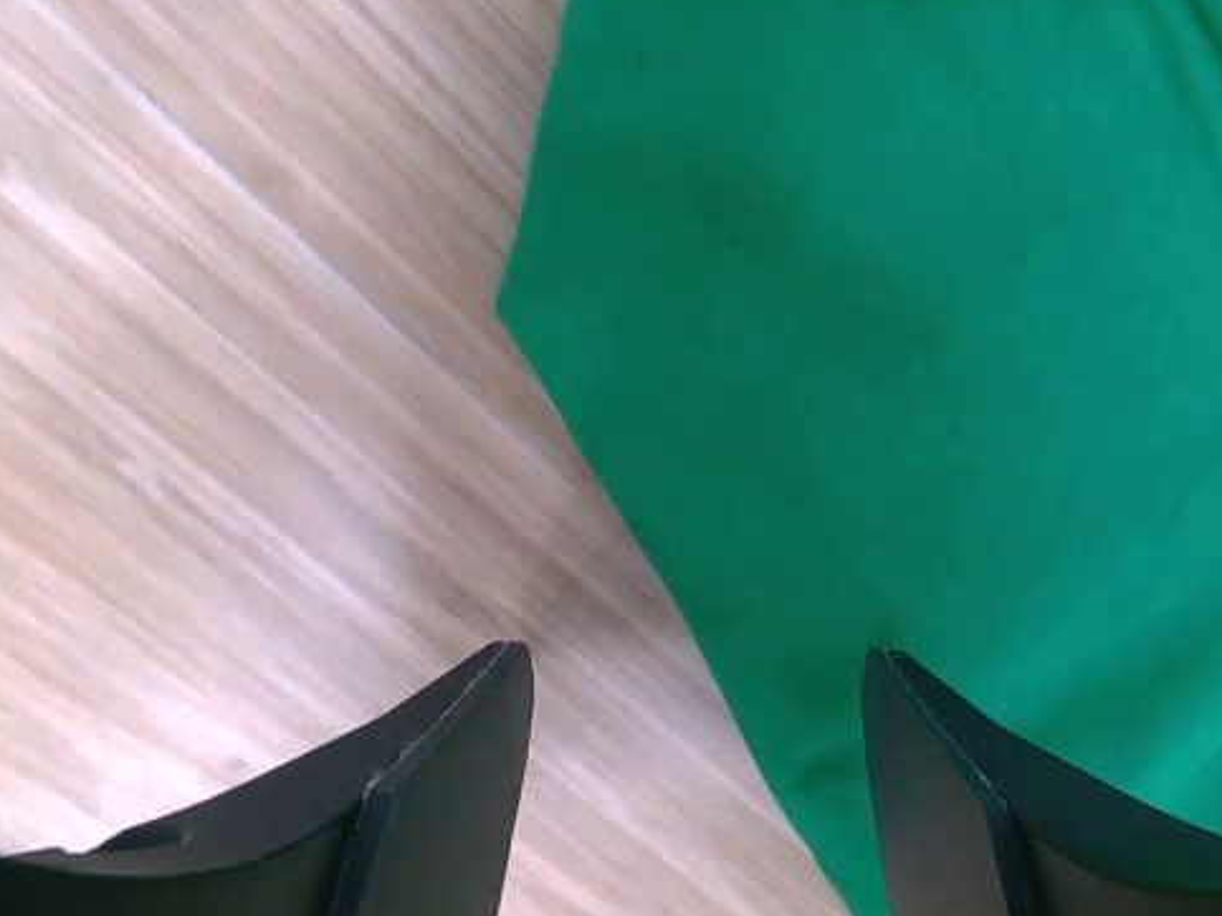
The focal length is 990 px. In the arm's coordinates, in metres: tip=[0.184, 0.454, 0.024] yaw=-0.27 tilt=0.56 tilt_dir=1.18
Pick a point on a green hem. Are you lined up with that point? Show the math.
Green hem: pixel (1030, 330)
Spot straight below the gripper: (685, 650)
Offset right in the image ≈ 0.049 m
Offset up in the image ≈ 0.051 m
Image right, in the arm's axes = (cos(yaw), sin(yaw)) = (cos(-0.27), sin(-0.27)) = (0.964, -0.267)
Image up, in the arm's axes = (-sin(yaw), cos(yaw)) = (0.267, 0.964)
Move = offset right × image right + offset up × image up = 0.049 × (0.964, -0.267) + 0.051 × (0.267, 0.964) = (0.061, 0.036) m
Target = tip + move = (0.184, 0.454) + (0.061, 0.036) = (0.245, 0.490) m
Distance to move = √(0.061² + 0.036²) = 0.071 m
Lined up (within 0.02 m)? 0.071 ≥ 0.02, so no
